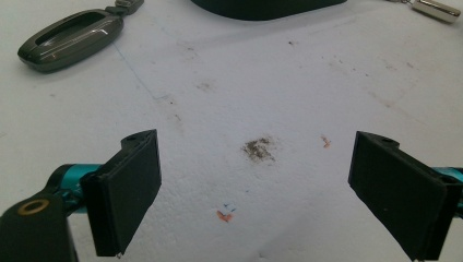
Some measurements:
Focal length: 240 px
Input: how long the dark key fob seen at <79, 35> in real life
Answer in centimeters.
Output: 9 cm, roughly.
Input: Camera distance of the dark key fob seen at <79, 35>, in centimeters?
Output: 20 cm.
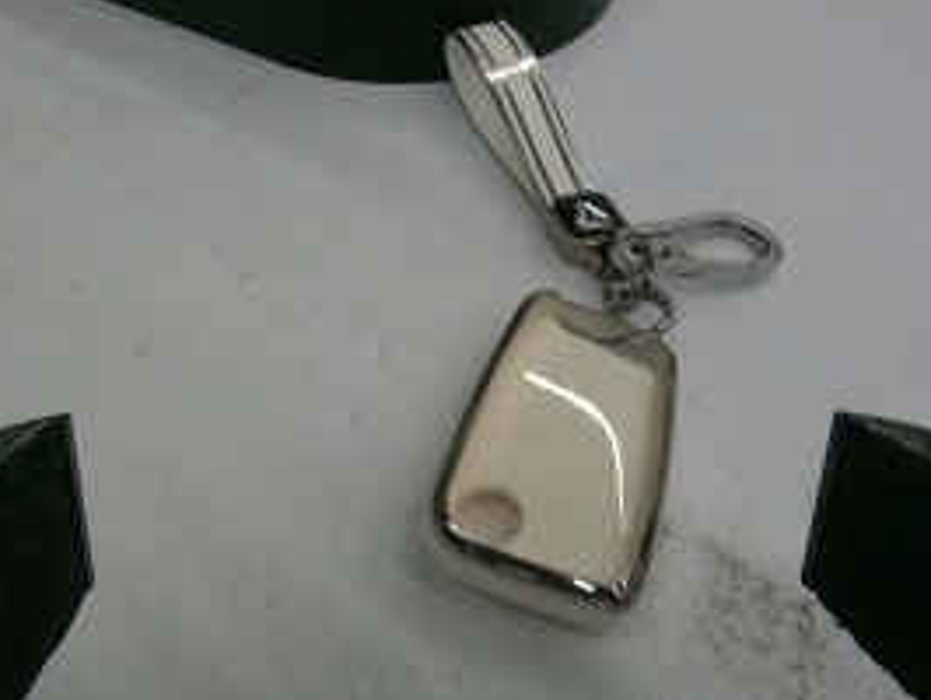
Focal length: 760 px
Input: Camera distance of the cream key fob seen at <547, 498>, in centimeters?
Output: 14 cm.
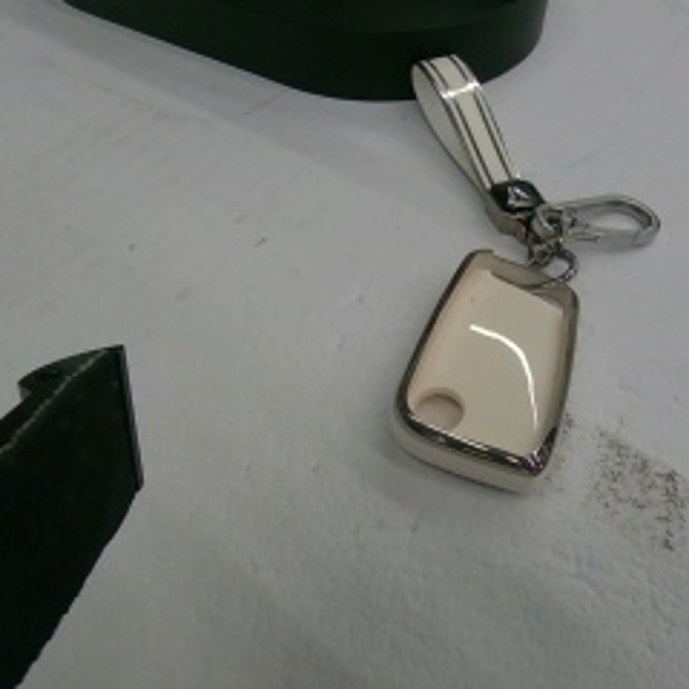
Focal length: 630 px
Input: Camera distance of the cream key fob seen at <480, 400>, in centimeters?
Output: 16 cm.
